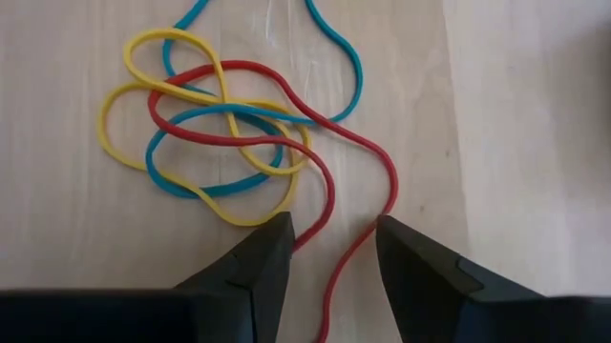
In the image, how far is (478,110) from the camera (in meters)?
0.120

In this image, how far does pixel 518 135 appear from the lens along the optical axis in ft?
0.397

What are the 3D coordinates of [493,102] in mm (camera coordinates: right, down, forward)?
(73, -28, 121)

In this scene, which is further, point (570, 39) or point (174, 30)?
point (570, 39)

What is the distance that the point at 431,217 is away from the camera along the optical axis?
0.112 metres

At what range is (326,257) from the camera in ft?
0.342

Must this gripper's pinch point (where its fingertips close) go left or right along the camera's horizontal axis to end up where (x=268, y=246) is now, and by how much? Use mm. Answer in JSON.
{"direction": "left", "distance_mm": 20}

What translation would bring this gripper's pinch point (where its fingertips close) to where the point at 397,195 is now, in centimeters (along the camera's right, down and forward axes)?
(2.2, -1.1, 0.1)

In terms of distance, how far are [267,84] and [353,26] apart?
0.132 feet

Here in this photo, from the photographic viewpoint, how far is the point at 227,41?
0.107 meters

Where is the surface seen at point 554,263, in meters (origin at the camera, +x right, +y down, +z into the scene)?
(0.095, 0.034, 0.117)

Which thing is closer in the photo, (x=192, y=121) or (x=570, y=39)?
(x=192, y=121)

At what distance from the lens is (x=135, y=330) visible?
0.117 ft

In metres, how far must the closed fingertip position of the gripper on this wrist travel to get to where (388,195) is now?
0.021

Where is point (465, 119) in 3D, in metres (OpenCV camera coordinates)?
(0.061, -0.021, 0.118)

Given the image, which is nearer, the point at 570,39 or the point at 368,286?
the point at 368,286

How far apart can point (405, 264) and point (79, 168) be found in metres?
0.101

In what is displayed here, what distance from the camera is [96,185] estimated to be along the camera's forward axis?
0.314ft

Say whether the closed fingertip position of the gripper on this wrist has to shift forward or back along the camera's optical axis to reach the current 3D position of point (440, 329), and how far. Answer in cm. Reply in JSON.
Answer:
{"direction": "back", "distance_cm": 4.3}

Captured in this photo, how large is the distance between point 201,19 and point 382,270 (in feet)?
0.342

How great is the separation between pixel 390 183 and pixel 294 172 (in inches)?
1.38

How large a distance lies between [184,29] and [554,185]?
0.494ft

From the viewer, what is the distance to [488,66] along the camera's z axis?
122 mm

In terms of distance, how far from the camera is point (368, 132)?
0.111 metres

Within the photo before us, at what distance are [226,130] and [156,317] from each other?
7.6 cm
